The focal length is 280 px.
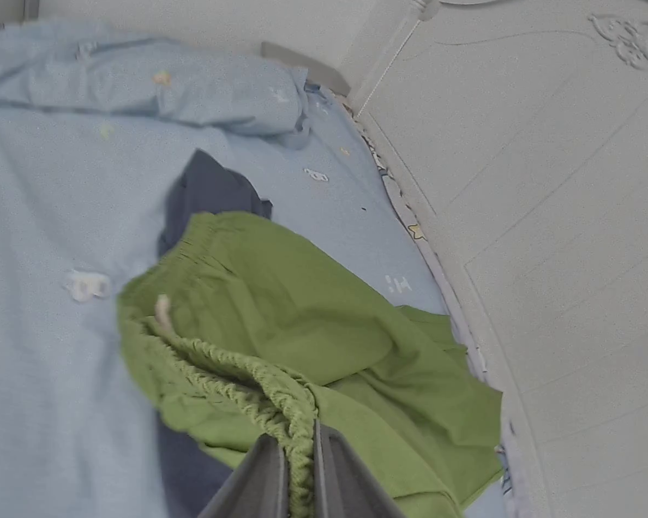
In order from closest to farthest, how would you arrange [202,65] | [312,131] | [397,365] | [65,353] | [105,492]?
[105,492] → [65,353] → [397,365] → [202,65] → [312,131]

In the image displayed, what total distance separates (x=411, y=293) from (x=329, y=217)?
18.3 cm

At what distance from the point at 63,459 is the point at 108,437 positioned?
0.137 feet

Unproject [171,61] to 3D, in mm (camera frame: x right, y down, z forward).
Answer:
(-274, -380, 427)

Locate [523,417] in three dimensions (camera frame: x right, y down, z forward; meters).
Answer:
(0.318, 0.235, 0.350)

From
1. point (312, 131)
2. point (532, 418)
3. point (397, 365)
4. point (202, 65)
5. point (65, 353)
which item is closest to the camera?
point (65, 353)

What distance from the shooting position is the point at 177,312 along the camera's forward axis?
0.22m

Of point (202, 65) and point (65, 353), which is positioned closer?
point (65, 353)

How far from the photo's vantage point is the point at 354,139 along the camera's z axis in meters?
0.72

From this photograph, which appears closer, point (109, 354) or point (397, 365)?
point (109, 354)

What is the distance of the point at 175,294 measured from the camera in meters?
0.23

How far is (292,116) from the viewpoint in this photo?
1.702 feet

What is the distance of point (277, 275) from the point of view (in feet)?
0.88

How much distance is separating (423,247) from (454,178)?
16.2 centimetres

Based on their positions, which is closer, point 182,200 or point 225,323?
point 225,323

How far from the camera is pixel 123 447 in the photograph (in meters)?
0.15

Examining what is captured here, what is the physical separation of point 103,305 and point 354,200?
44.5 centimetres

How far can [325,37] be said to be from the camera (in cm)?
119.0

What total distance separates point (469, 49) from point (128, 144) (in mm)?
721

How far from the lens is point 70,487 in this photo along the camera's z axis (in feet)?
0.38

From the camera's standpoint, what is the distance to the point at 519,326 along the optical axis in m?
0.40

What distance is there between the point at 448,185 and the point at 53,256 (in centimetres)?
66.1

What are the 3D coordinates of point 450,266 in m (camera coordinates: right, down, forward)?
(0.249, 0.011, 0.536)
